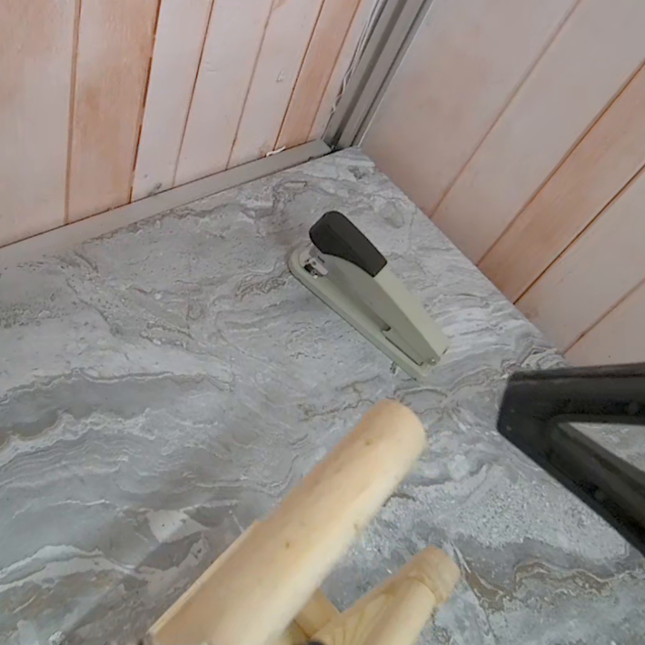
I'd like to know the width of the stapler at <342, 272>. Use cm. Roughly is fine. Leave out the unit. 5
How long is the stapler at <342, 272> in actual size, in cm? Roughly is fine. Leave out the unit. 14
